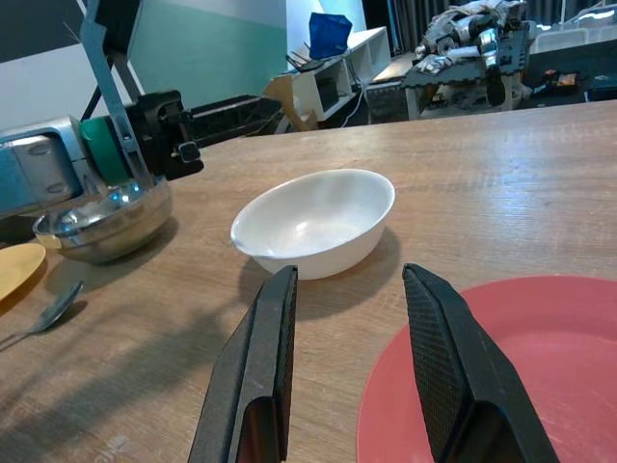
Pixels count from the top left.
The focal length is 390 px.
Q: From the camera, how far is the point at 203,122? (in metres)
A: ~0.265 meters
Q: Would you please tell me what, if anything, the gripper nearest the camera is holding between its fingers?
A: The gripper's fingers are open and don't appear to be holding anything between them.
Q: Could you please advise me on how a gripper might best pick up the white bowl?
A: It would be best to pinch the bowl gently by its rim, with one finger inside and one outside, and keep it level while lifting.
Q: What is the distance between the camera and the metal bowl seen at 101,227? (in metres)
A: ~0.429 meters
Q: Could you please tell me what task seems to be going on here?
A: It looks like robot arms are being used to handle or arrange tableware on a wooden table.
Q: How far away from the viewer does the yellow dish seen at 14,264 sit? (in metres)
A: ~0.524 meters
Q: How far back from the lens is the spoon seen at 48,308? (in metres)
A: ~0.406 meters
